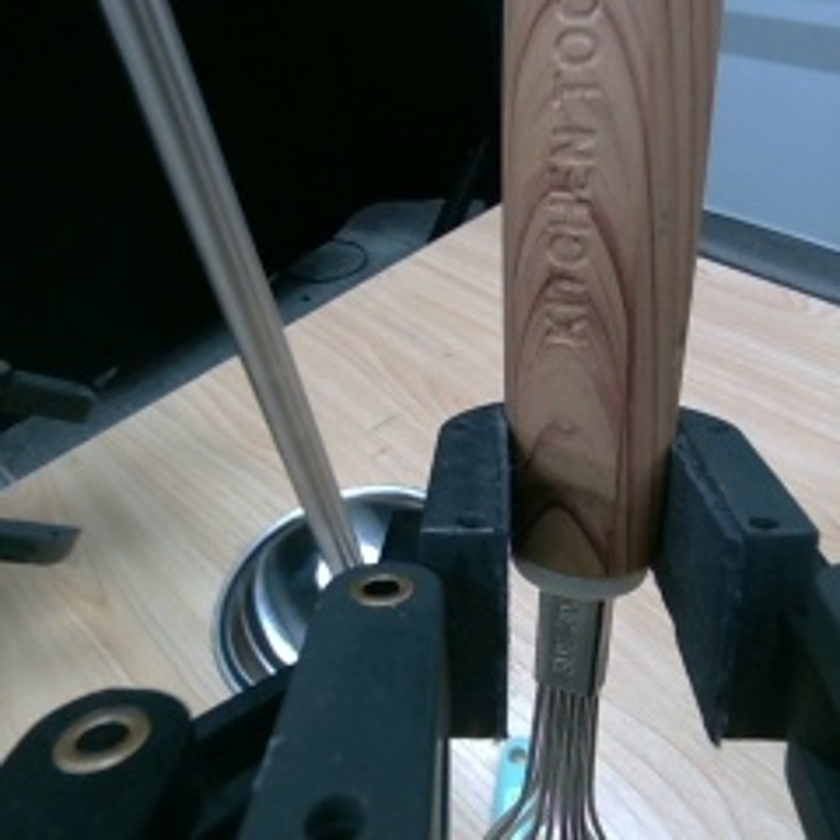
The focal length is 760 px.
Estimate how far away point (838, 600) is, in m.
0.068
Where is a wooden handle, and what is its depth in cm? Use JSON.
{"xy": [607, 75], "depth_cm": 7.9}
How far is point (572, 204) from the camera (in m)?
0.084
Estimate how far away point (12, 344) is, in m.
1.287
